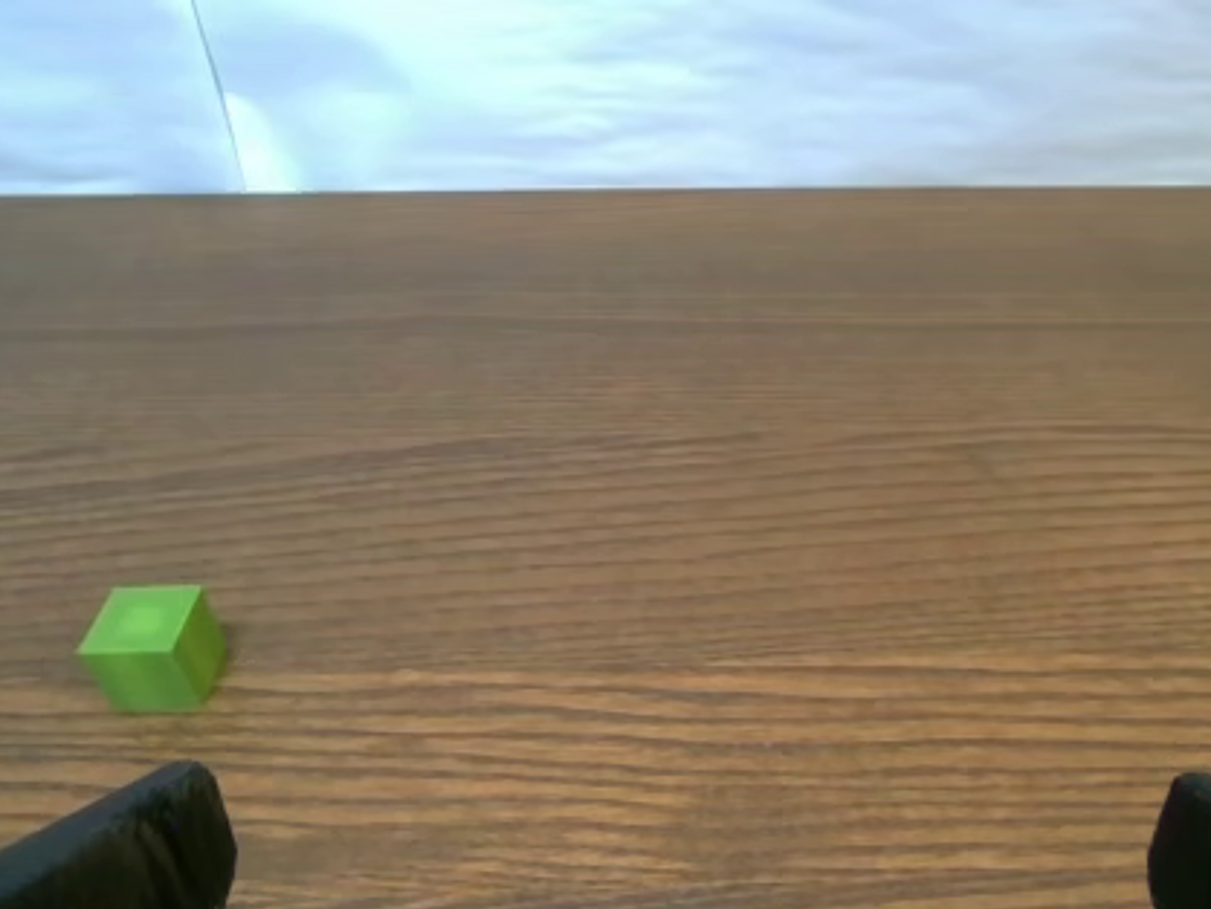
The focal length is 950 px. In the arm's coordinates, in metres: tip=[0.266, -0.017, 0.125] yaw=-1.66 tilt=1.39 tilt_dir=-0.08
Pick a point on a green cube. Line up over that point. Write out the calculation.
Green cube: at (152, 647)
Spot straight below the gripper: below the image
Error right in the image ≈ -0.154 m
Error up in the image ≈ 0.127 m
Image right, in the arm's axes = (cos(yaw), sin(yaw)) = (cos(-1.66), sin(-1.66)) = (-0.089, -0.996)
Image up, in the arm's axes = (-sin(yaw), cos(yaw)) = (0.996, -0.089)
Move = error right · image right + error up · image up = -0.154 · (-0.089, -0.996) + 0.127 · (0.996, -0.089) = (0.140, 0.142) m
Goal = tip + move = (0.266, -0.017) + (0.140, 0.142) = (0.406, 0.125) m
Distance to move = √(0.140² + 0.142²) = 0.199 m
Already lined up (within 0.02 m)? 0.199 ≥ 0.02, so no
